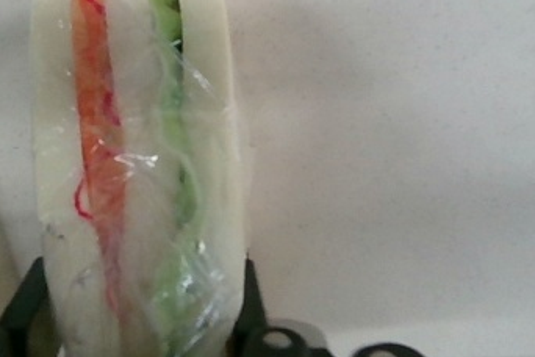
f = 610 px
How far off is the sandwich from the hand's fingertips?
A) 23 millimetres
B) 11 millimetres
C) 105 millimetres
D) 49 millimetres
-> D
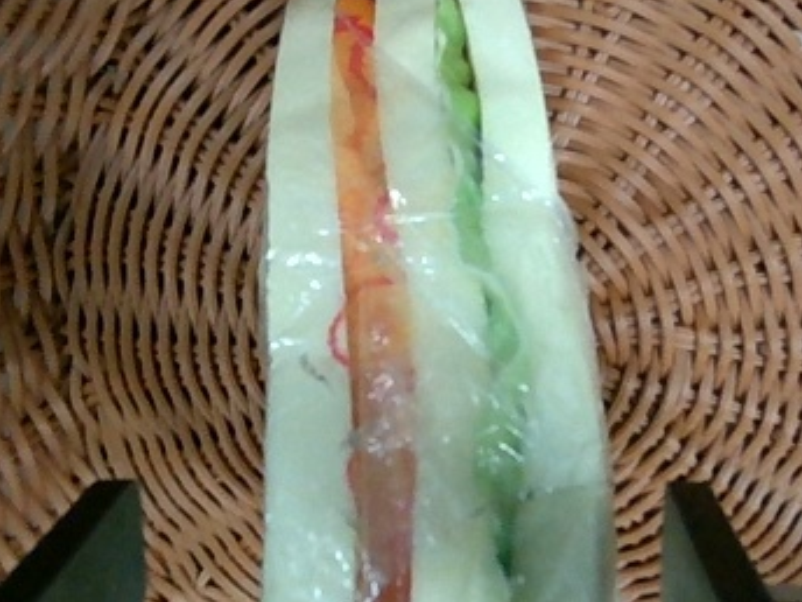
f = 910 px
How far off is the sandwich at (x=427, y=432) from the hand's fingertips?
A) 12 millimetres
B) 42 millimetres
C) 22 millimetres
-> B
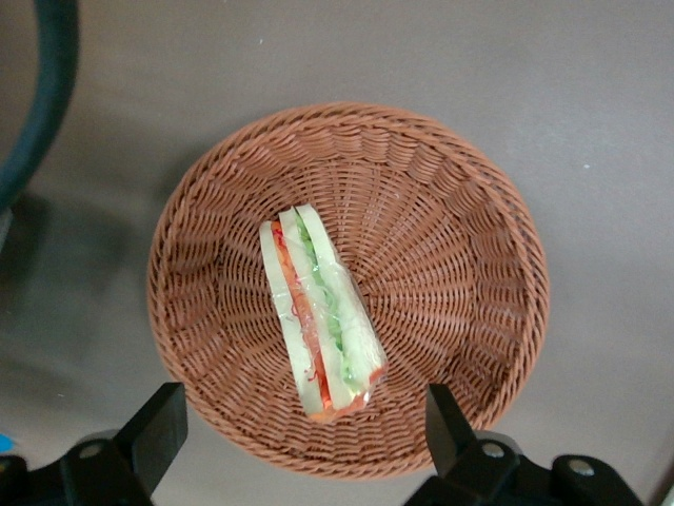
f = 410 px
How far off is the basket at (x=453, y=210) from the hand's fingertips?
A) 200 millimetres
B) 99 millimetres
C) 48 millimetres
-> A
